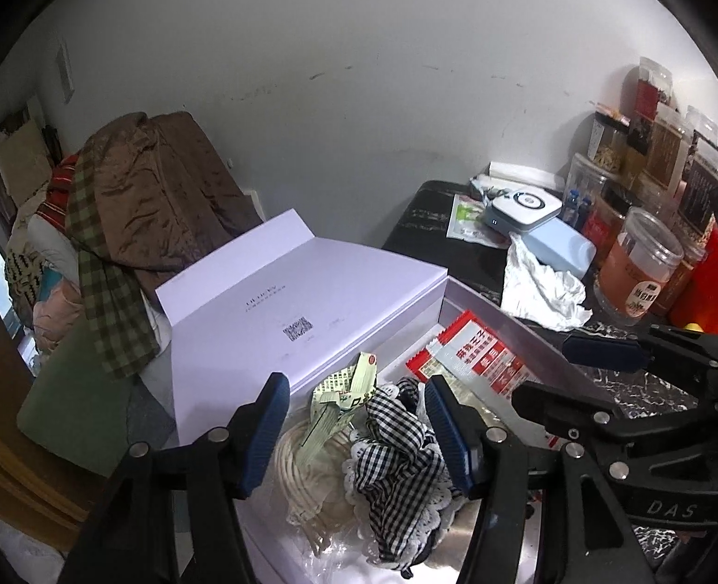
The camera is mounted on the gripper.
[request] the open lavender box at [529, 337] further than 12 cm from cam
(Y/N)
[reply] Y
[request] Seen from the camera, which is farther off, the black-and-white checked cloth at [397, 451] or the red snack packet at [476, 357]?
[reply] Farther: the red snack packet
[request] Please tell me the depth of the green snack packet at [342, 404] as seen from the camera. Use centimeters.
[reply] Around 14.1 cm.
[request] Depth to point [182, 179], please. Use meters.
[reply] 0.497 m, roughly.
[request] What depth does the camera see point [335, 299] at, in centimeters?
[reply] The camera is 22.1 cm from point [335, 299].
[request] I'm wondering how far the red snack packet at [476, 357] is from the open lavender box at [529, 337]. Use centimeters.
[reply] It's about 4.3 cm.
